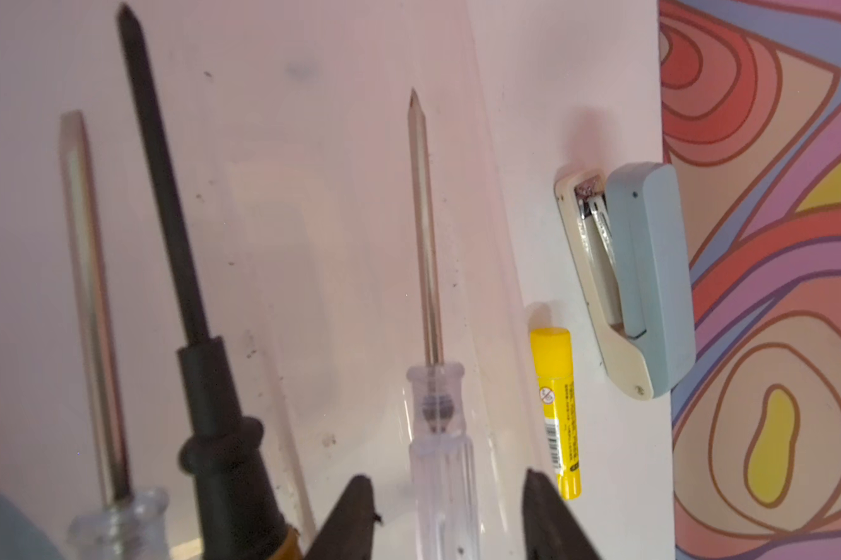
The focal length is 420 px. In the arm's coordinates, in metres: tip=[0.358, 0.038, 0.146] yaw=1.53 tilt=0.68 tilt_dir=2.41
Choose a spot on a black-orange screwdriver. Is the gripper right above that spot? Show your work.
Black-orange screwdriver: pixel (226, 455)
Where the gripper would land: (437, 498)
Offset right in the picture ~ -0.042 m
Offset up in the picture ~ 0.014 m
Picture right, in the arm's axes = (cos(yaw), sin(yaw)) = (cos(1.53), sin(1.53)) = (0.041, 0.999)
Picture up, in the arm's axes = (-sin(yaw), cos(yaw)) = (-0.999, 0.041)
Move = offset right * picture right + offset up * picture up = -0.042 * (0.041, 0.999) + 0.014 * (-0.999, 0.041) = (-0.016, -0.041) m
New position = tip + move = (0.358, 0.038) + (-0.016, -0.041) = (0.342, -0.003) m
Distance to move = sqrt((-0.016)**2 + (-0.041)**2) = 0.044 m
Lined up (within 0.02 m)? 0.044 >= 0.02, so no
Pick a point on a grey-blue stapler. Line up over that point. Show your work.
Grey-blue stapler: pixel (636, 278)
Where the gripper would land: (437, 498)
Offset right in the picture ~ 0.186 m
Offset up in the picture ~ 0.044 m
Picture right, in the arm's axes = (cos(yaw), sin(yaw)) = (cos(1.53), sin(1.53)) = (0.041, 0.999)
Picture up, in the arm's axes = (-sin(yaw), cos(yaw)) = (-0.999, 0.041)
Move = offset right * picture right + offset up * picture up = 0.186 * (0.041, 0.999) + 0.044 * (-0.999, 0.041) = (-0.036, 0.188) m
New position = tip + move = (0.358, 0.038) + (-0.036, 0.188) = (0.322, 0.226) m
Distance to move = sqrt((-0.036)**2 + 0.188**2) = 0.191 m
Lined up before the move (within 0.02 m)? 0.191 >= 0.02, so no
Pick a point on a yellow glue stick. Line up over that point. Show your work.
Yellow glue stick: pixel (558, 409)
Where the gripper would land: (437, 498)
Offset right in the picture ~ 0.143 m
Offset up in the picture ~ -0.031 m (measured parallel to the ground, though from here the point appears above the landing spot)
Picture right, in the arm's axes = (cos(yaw), sin(yaw)) = (cos(1.53), sin(1.53)) = (0.041, 0.999)
Picture up, in the arm's axes = (-sin(yaw), cos(yaw)) = (-0.999, 0.041)
Move = offset right * picture right + offset up * picture up = 0.143 * (0.041, 0.999) + (-0.031) * (-0.999, 0.041) = (0.037, 0.142) m
New position = tip + move = (0.358, 0.038) + (0.037, 0.142) = (0.395, 0.180) m
Distance to move = sqrt(0.037**2 + 0.142**2) = 0.147 m
Lined up before the move (within 0.02 m)? 0.147 >= 0.02, so no
